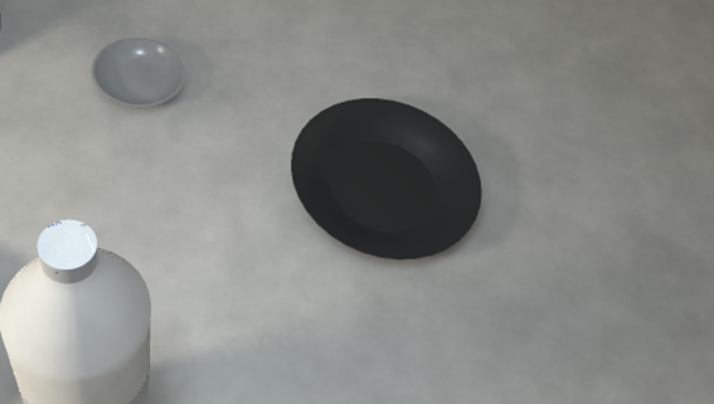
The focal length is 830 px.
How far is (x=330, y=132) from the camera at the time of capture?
2.924 feet

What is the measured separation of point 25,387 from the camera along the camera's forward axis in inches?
19.82

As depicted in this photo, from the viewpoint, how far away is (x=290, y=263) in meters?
0.809

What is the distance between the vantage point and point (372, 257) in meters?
0.833

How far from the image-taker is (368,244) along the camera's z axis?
81.9cm

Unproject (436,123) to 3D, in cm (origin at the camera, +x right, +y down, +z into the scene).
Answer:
(8.7, -8.6, 91.8)

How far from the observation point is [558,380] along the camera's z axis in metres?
0.803

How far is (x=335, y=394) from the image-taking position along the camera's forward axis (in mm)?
746

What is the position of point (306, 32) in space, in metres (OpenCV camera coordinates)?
(-0.060, -0.203, 0.985)

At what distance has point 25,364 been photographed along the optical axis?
467 millimetres

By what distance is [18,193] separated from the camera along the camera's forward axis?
786mm
